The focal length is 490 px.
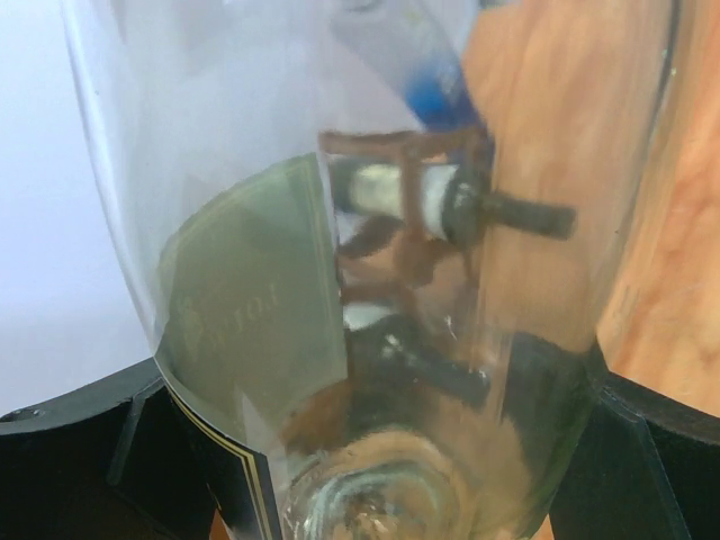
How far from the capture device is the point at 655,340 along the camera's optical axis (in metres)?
0.43

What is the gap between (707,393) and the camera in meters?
0.38

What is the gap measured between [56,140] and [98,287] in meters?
0.17

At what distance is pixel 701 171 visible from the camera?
481 millimetres

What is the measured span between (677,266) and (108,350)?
635 mm

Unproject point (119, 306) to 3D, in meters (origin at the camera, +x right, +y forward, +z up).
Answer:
(-0.288, 0.597, -0.044)

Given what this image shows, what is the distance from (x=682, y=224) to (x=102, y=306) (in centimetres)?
64.2

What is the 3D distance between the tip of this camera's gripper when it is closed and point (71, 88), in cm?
53.5

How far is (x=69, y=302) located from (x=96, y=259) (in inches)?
2.18

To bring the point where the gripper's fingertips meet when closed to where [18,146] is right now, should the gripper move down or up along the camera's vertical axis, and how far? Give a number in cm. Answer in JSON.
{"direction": "up", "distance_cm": 14.5}

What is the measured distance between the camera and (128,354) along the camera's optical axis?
61.3 centimetres

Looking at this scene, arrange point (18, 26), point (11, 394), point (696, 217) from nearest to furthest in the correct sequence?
point (696, 217)
point (18, 26)
point (11, 394)

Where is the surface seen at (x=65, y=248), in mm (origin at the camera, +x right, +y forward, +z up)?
(-323, 550, 24)

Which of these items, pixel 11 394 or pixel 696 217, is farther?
pixel 11 394

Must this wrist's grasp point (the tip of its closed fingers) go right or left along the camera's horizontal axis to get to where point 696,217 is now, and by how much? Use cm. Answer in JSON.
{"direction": "right", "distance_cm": 32.6}

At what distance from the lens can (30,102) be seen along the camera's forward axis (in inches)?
20.05

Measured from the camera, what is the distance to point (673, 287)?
442 millimetres

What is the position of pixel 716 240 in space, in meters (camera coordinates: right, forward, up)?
(0.339, 0.439, 0.028)

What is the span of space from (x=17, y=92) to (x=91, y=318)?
0.814 ft

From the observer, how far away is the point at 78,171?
1.786 feet

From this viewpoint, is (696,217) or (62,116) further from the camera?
(62,116)

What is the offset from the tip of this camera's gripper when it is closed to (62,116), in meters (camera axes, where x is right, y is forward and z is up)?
(-0.322, 0.379, 0.182)

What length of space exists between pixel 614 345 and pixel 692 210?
0.533 ft

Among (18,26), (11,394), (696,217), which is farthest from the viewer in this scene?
(11,394)

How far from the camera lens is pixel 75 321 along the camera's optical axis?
1.866 ft

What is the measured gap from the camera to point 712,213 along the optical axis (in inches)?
17.82
